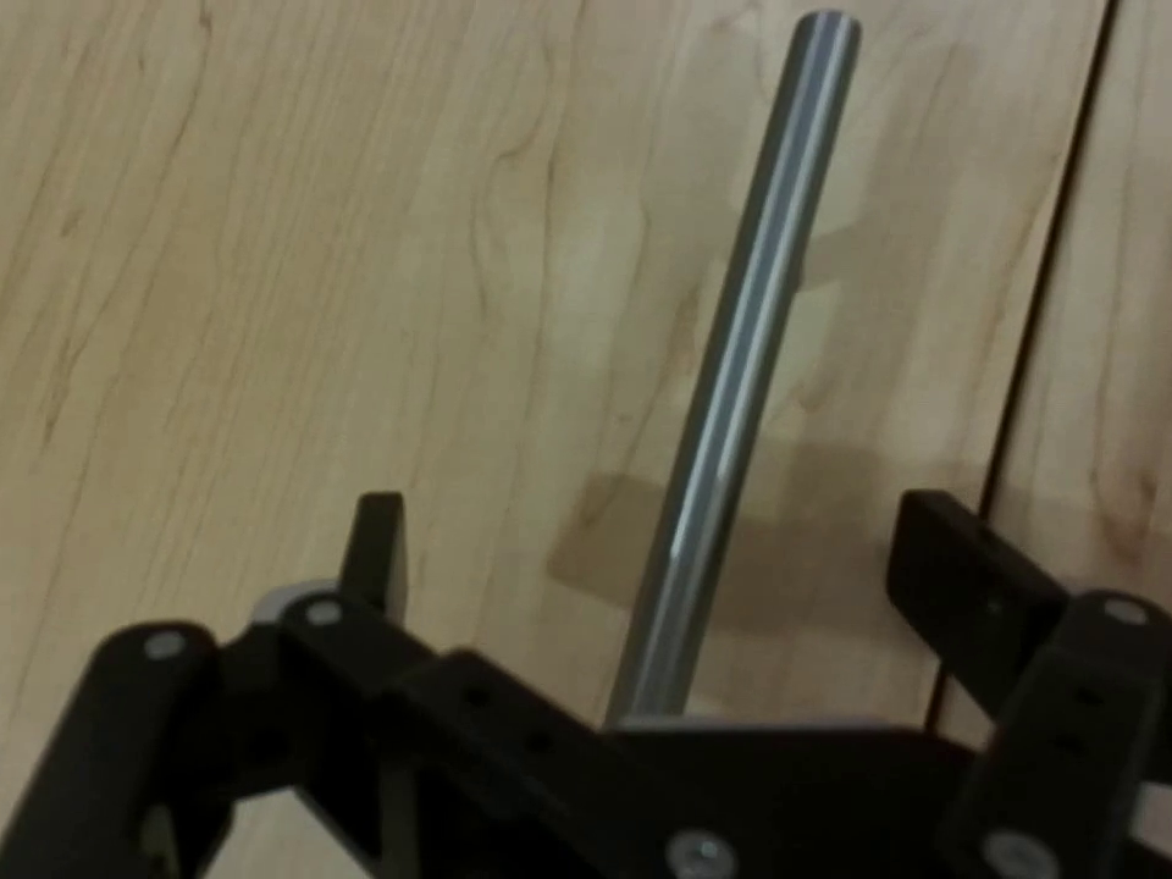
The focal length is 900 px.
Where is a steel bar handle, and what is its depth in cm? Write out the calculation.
Location: (737, 366)
Edge pixels: (702, 363), (769, 381)
Apparent span = √((769 - 702)² + (381 - 363)²) = 69 px
Actual span ≈ 1.1 cm
Depth = focal length × actual span / apparent span = 900 × 1.1 / 69 = 14.3 cm
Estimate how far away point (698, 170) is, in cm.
19.0
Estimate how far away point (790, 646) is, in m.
0.17
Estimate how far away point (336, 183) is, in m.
0.22
